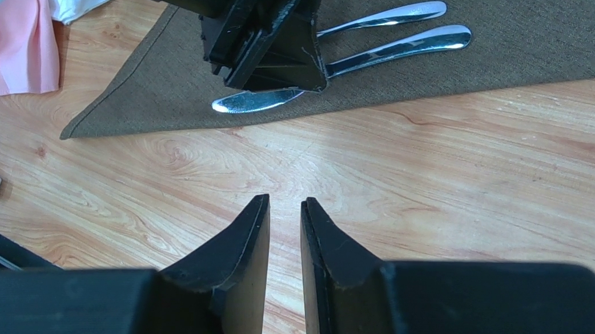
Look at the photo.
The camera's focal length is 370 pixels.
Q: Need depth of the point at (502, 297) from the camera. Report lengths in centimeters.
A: 3.3 cm.
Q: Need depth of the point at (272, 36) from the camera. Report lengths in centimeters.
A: 20.5 cm.
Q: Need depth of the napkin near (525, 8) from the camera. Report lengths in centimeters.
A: 26.7 cm.
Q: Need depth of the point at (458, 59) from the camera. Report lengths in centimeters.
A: 27.6 cm.
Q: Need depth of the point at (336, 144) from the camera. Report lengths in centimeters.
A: 31.0 cm.
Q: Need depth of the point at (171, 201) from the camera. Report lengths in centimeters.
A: 36.2 cm.
